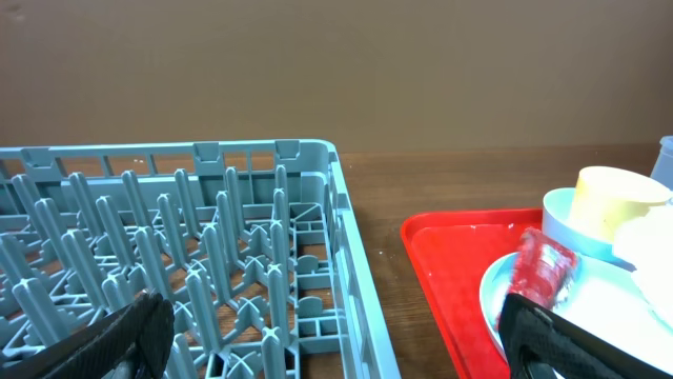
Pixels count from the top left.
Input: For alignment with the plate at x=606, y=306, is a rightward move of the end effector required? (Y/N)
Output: Y
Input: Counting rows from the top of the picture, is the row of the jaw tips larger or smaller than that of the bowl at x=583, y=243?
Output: larger
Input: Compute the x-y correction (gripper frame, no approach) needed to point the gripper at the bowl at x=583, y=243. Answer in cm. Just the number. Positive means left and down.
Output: -24.9, 12.7
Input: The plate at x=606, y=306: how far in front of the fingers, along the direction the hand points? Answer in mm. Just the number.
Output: 164
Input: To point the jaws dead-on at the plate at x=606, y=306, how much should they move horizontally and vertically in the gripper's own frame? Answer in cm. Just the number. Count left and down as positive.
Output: -25.0, 16.2
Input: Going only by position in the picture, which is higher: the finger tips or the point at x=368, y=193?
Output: the point at x=368, y=193
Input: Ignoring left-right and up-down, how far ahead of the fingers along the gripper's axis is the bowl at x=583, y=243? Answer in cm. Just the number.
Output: 21.4
